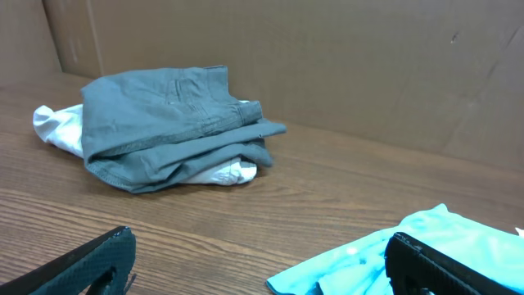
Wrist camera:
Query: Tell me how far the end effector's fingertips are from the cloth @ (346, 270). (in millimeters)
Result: roughly 225 millimeters
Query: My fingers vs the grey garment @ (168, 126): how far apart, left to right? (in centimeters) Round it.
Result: left: 13 centimeters
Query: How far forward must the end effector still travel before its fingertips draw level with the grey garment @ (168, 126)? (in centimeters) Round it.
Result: roughly 27 centimeters
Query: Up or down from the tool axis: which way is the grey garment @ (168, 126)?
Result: down
